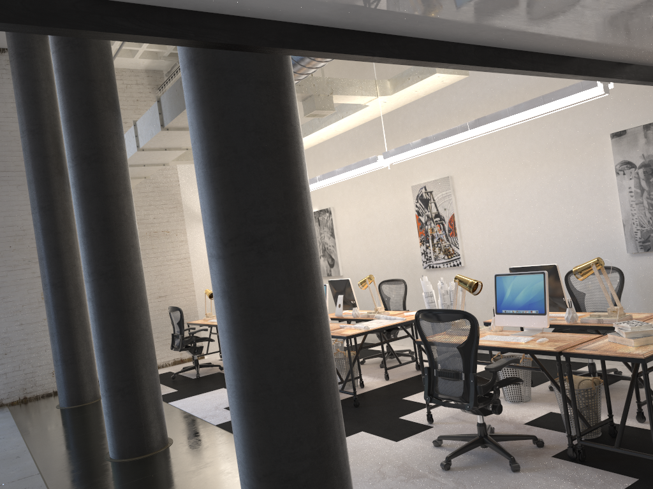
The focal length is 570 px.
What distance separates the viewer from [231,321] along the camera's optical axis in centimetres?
251

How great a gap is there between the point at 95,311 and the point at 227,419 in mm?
1789

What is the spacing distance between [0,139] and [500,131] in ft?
23.9

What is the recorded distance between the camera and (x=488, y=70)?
7.37 ft

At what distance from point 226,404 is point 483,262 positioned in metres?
3.56

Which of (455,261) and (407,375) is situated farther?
(455,261)

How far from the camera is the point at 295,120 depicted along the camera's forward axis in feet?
8.60

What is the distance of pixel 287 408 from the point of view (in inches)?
96.9

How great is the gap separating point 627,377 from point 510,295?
1.58 metres

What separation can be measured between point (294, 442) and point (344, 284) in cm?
473

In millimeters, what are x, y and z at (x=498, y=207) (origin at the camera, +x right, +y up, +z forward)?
(2066, 553, 6796)

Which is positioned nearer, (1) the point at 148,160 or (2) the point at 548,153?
(2) the point at 548,153

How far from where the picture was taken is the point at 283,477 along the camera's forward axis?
8.08ft

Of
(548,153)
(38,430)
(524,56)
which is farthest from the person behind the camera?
(38,430)

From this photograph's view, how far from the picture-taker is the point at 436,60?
2.04 m

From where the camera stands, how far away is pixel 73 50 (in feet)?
16.5

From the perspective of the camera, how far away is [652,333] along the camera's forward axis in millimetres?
3509

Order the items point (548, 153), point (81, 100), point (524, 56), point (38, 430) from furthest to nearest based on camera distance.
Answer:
point (38, 430) → point (548, 153) → point (81, 100) → point (524, 56)

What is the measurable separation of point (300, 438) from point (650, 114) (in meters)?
4.66

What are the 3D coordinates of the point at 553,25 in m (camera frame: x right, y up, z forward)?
(0.83, 0.84, 2.07)

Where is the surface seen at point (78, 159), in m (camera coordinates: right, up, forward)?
(-2.22, 0.84, 5.05)

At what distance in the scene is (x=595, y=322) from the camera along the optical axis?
4.41 meters
